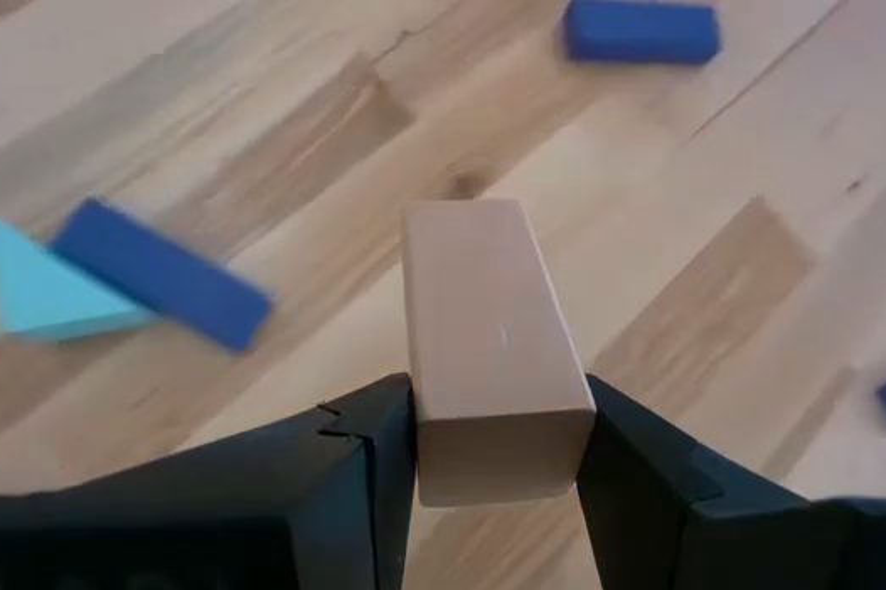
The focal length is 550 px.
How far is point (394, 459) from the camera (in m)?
0.079
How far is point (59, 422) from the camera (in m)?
0.202
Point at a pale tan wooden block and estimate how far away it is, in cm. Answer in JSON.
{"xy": [494, 364], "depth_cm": 9.5}
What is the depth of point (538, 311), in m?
0.104
